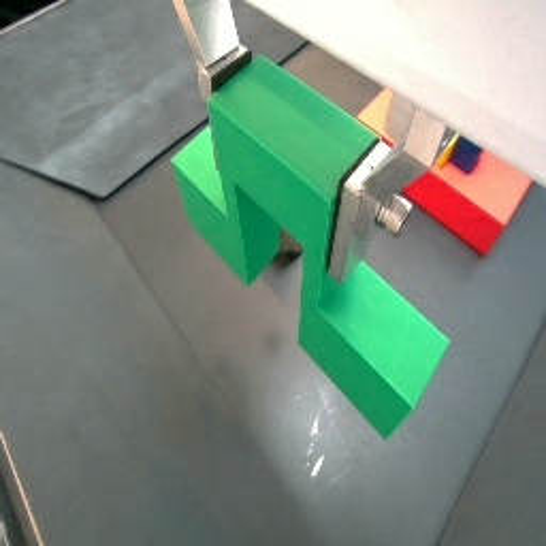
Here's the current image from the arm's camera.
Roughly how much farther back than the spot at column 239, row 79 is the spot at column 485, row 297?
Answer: 29.7cm
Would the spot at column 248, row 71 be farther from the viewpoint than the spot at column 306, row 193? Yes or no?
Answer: yes
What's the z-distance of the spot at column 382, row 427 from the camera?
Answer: 16.1cm
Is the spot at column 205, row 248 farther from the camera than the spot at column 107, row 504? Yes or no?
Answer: yes
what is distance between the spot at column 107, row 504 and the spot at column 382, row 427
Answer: 20.0cm
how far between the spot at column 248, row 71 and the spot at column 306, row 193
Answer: 5.2cm
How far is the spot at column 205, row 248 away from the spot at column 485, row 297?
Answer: 38.0cm
